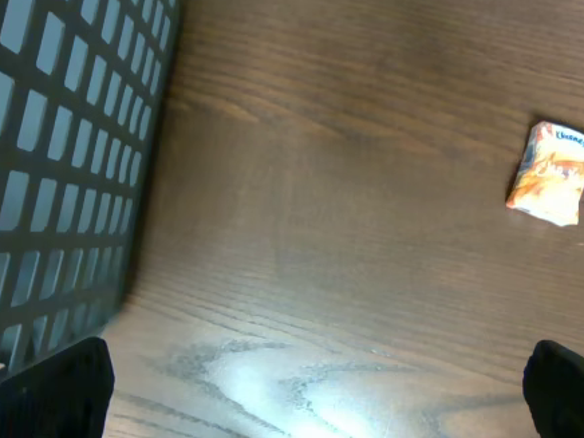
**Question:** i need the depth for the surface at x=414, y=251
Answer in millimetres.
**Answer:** 366 mm.

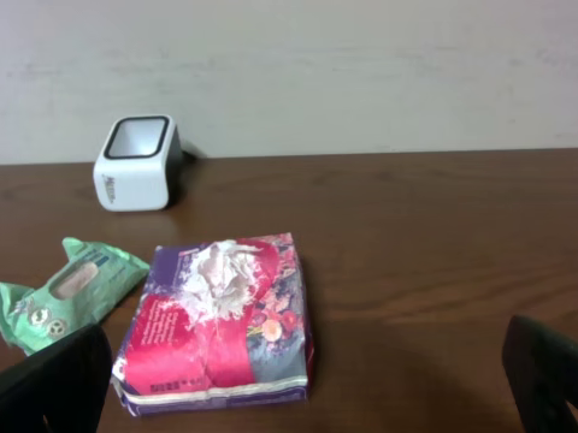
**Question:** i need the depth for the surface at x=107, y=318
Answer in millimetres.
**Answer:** 337 mm.

